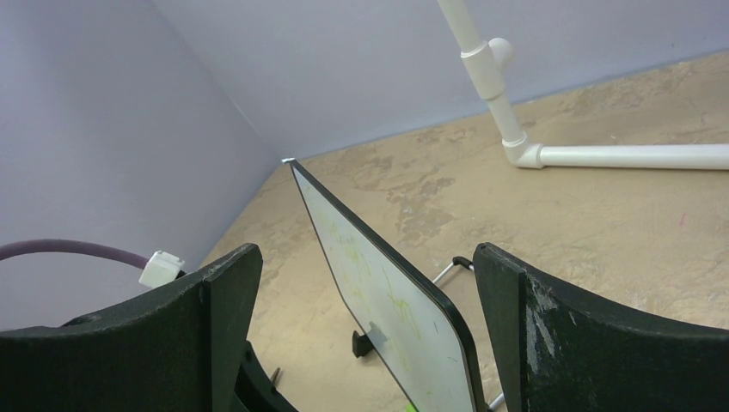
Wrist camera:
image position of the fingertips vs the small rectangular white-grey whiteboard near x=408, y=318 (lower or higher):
higher
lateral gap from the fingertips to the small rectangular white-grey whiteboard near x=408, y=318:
right 0.024 m
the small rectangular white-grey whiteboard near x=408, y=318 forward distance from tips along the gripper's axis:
0.025 m
